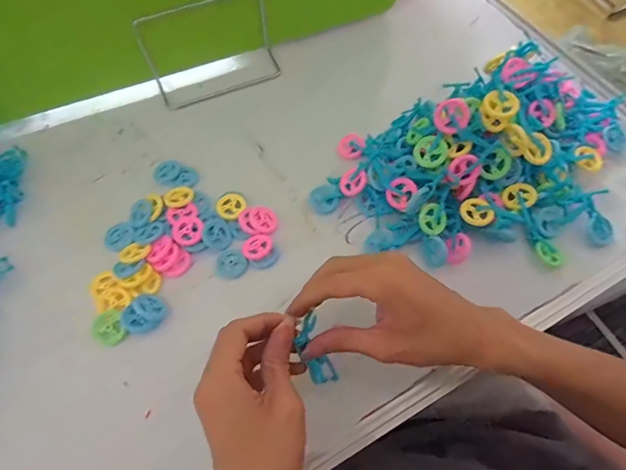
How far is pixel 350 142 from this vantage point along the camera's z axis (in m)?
0.436

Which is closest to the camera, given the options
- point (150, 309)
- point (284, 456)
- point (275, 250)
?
point (284, 456)

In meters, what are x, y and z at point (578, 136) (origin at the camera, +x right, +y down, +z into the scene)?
(0.287, -0.106, 0.426)

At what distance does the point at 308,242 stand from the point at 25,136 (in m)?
0.351

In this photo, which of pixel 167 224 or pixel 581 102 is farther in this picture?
pixel 581 102

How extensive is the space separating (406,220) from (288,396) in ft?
0.678

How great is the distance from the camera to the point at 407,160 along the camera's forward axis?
40.6 centimetres

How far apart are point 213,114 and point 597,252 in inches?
17.06

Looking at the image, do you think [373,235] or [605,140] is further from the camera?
[605,140]

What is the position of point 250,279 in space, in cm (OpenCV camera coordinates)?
(-5.9, 4.3, 37.4)

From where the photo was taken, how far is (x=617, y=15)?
120.0 cm

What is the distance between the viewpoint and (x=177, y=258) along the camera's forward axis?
37.6 centimetres

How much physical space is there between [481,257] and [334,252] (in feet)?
0.455

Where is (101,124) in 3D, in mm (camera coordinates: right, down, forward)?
(-253, -132, 470)

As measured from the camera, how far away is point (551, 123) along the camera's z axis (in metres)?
0.411

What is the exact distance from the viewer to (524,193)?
380mm

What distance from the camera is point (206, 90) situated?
482mm

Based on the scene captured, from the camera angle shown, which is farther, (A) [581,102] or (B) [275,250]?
(A) [581,102]

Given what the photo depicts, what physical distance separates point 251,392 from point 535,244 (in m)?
0.300

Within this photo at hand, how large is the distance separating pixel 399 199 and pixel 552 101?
19.7 cm

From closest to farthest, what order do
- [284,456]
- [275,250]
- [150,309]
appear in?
[284,456] → [150,309] → [275,250]

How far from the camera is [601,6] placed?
47.91 inches

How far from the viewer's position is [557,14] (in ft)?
4.270
